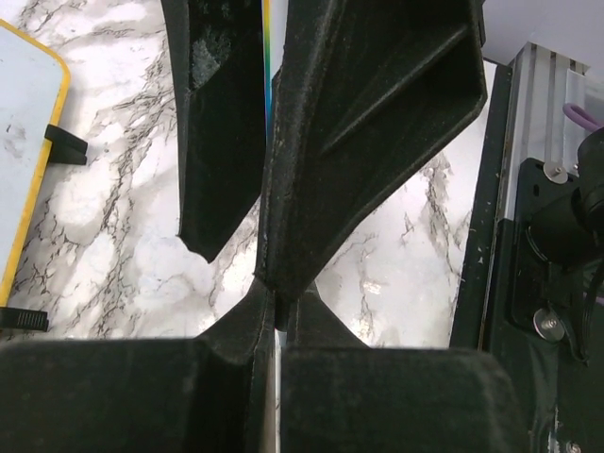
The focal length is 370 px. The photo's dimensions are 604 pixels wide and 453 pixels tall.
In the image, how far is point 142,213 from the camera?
0.308m

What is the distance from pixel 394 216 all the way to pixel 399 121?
25.4 cm

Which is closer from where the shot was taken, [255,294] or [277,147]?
[277,147]

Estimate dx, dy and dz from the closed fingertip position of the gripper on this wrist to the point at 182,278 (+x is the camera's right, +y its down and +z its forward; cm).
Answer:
(-9.0, 1.9, 14.3)

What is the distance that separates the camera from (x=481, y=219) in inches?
14.96

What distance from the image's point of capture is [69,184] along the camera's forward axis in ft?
1.008

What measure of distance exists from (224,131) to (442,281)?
279 mm

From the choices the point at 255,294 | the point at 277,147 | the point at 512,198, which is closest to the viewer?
the point at 277,147

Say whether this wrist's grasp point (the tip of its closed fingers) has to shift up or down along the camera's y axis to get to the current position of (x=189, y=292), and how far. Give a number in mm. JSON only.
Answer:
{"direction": "down", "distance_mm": 29}

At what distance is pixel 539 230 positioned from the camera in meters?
0.347

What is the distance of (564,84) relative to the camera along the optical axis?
1.598ft

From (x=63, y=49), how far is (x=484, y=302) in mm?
477

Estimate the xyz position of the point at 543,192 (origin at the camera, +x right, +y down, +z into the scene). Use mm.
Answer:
(254, -41, 390)

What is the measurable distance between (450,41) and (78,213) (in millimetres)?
303

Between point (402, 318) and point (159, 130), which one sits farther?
point (159, 130)

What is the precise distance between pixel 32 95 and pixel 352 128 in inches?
12.46

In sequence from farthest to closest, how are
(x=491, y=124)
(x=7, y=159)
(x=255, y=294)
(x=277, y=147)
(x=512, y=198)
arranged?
(x=491, y=124) → (x=512, y=198) → (x=7, y=159) → (x=255, y=294) → (x=277, y=147)

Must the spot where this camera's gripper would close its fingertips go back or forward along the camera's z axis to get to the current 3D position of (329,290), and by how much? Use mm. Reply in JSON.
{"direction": "forward", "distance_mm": 161}

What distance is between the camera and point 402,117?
0.107 m

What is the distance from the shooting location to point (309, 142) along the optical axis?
88 millimetres

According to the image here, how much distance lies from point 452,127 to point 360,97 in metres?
0.028

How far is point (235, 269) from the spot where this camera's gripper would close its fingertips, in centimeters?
16.3

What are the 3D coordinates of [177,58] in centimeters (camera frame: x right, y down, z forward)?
(-3.7, -5.0, 10.6)

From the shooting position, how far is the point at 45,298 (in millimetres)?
267

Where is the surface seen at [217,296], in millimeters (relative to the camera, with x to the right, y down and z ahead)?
(-68, 52, 291)

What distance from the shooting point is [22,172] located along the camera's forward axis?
27.0cm
